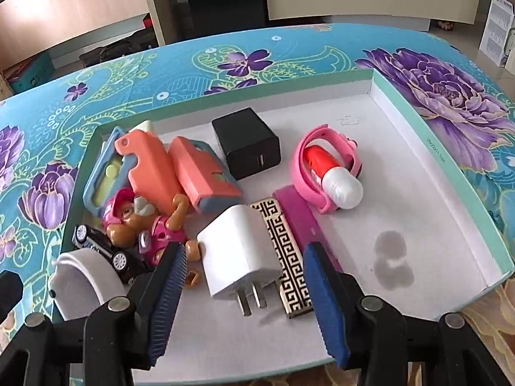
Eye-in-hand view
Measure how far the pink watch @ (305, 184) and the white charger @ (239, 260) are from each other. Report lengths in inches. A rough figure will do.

3in

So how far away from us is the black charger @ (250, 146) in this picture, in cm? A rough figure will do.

21cm

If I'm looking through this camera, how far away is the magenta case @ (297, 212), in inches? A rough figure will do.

7in

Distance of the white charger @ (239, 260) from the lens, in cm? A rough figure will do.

15cm

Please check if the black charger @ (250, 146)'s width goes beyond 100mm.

no

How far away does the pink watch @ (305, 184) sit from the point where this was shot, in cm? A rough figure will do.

19cm

